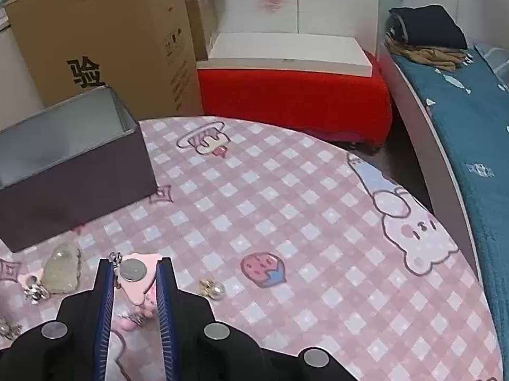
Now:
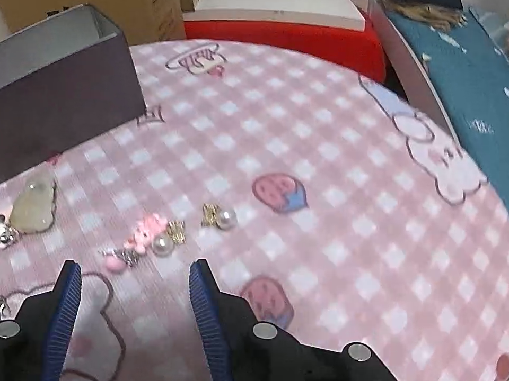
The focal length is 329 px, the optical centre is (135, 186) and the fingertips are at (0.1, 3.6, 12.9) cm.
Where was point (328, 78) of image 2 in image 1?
[319, 158]
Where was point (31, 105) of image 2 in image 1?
[60, 186]
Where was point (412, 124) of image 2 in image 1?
[391, 201]
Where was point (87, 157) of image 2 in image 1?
[106, 230]
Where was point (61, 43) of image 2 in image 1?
[84, 120]
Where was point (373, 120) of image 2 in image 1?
[354, 199]
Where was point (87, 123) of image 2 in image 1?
[107, 200]
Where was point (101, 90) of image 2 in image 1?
[119, 174]
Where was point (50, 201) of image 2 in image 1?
[75, 268]
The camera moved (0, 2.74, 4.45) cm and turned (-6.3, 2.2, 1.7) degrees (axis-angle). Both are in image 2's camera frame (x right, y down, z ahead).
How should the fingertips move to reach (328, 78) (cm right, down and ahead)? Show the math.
Match in image 1: (319, 158)
Lens distortion: too large to triangulate
Depth by eye: about 22.1 cm
Right of the camera: about 15.6 cm
Down from the camera: about -8.8 cm
From the fingertips = (right, down, depth) - fingertips = (15.6, -8.8, 22.1) - (0.1, 3.6, 12.9) = (15.5, -12.4, 9.2) cm
Is that point where the fingertips would close? no
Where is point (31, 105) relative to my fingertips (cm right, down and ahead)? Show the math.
Match in image 1: (60, 186)
Lens distortion: too large to triangulate
Depth by eye: about 20.0 cm
Right of the camera: about -6.7 cm
Down from the camera: about -5.3 cm
From the fingertips = (right, down, depth) - fingertips = (-6.7, -5.3, 20.0) - (0.1, 3.6, 12.9) = (-6.8, -8.9, 7.1) cm
Is that point where the fingertips would close? no
